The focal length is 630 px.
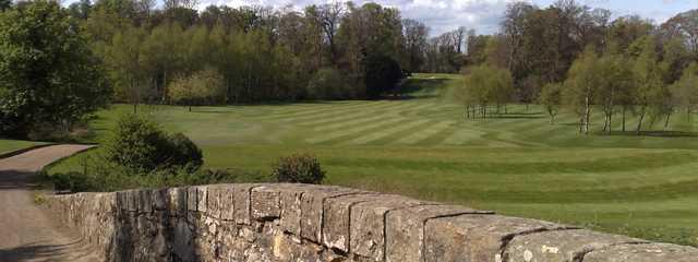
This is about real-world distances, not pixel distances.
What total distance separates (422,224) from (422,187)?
21.6m

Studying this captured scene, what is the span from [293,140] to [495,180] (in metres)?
20.7

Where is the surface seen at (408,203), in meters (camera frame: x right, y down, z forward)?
(0.35, 0.43, 3.70)

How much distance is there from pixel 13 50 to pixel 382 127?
94.5 feet

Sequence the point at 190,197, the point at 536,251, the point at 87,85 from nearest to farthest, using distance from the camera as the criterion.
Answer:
the point at 536,251
the point at 190,197
the point at 87,85

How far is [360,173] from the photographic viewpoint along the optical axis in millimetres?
28406

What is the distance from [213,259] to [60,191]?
15424 mm

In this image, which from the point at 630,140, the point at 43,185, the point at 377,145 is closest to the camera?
the point at 43,185

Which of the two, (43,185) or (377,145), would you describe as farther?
(377,145)

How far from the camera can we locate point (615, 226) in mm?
11742

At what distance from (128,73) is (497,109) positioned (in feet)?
144

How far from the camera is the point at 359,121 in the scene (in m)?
56.1

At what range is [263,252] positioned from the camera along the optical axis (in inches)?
189

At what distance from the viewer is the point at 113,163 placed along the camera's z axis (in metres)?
22.4

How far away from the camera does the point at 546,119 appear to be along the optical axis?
206 feet

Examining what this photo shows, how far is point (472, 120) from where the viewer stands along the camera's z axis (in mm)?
63844

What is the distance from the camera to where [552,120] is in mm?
59625

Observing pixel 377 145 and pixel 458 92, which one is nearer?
pixel 377 145

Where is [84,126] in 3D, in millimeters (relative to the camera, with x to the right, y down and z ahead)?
(-21221, -394, 50219)

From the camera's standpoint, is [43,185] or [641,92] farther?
[641,92]

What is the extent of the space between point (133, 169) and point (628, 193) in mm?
18234

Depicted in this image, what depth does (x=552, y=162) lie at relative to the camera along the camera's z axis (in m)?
29.4

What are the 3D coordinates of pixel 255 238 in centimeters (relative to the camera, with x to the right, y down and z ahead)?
(-73, 84, 491)
